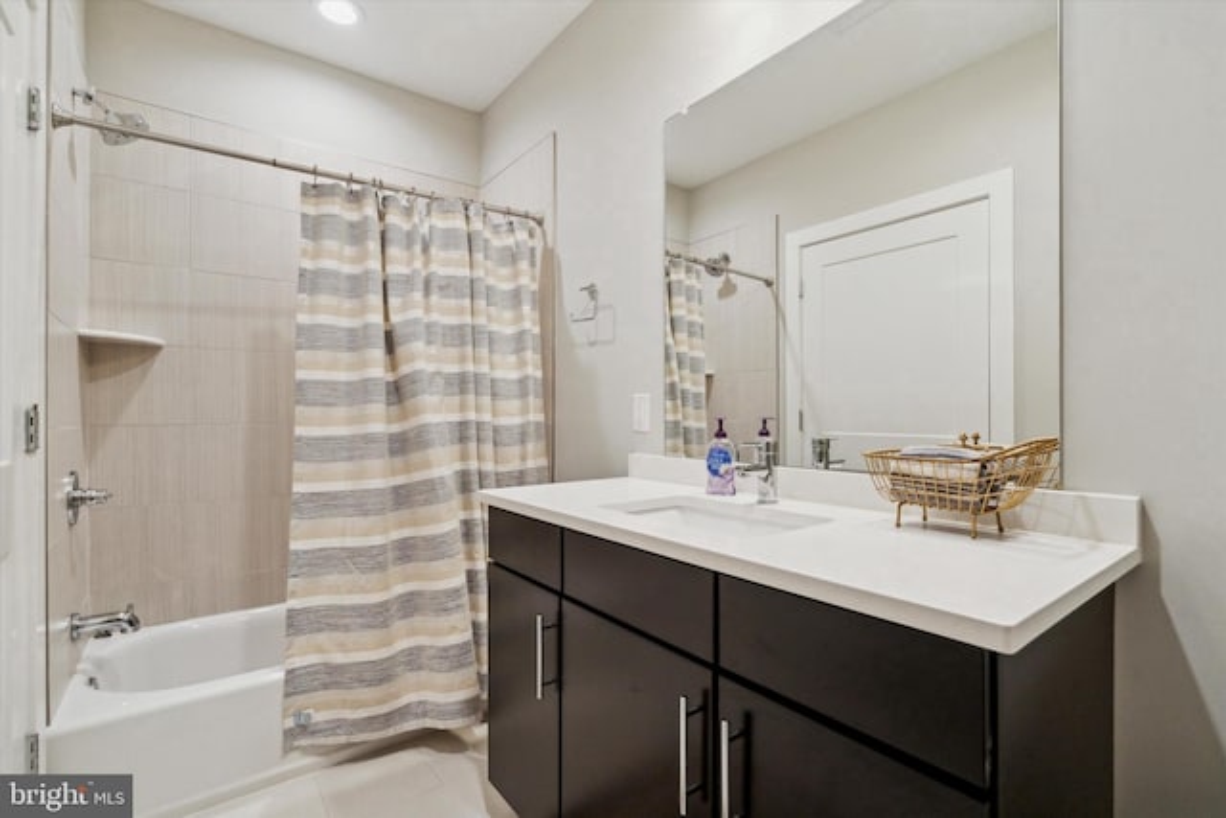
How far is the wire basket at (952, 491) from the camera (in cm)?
95.7
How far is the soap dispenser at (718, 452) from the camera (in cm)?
149.0
